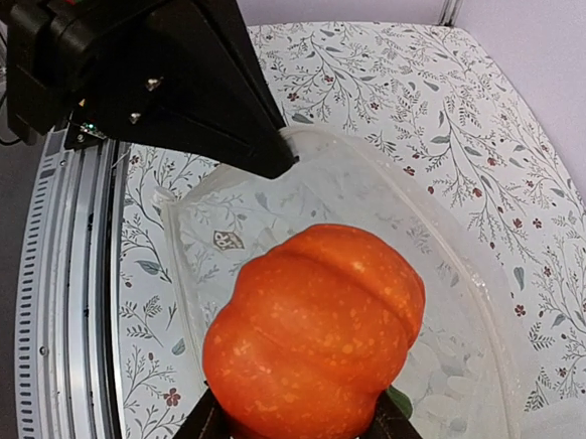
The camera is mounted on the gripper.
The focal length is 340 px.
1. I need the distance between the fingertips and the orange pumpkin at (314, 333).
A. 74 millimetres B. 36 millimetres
B
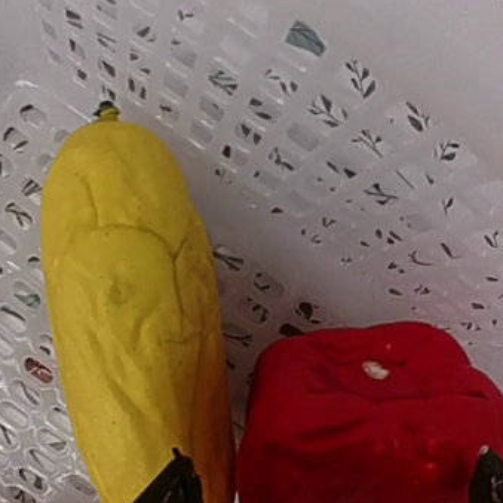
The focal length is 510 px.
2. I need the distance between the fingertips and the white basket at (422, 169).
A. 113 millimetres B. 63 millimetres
B
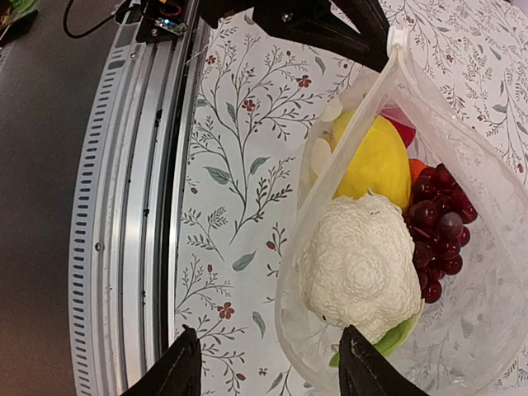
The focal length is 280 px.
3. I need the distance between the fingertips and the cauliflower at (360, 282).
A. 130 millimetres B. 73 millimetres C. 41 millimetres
B
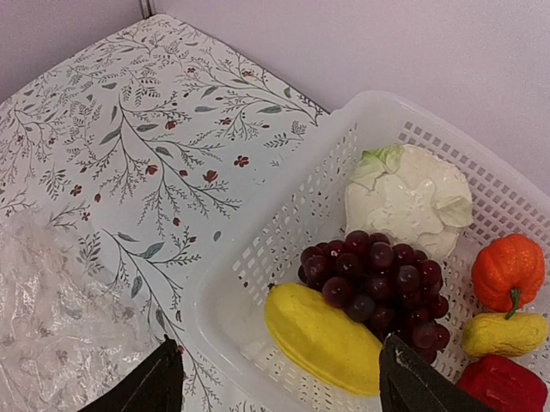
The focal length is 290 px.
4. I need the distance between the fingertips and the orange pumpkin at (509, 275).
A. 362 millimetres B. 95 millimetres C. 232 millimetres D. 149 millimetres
C
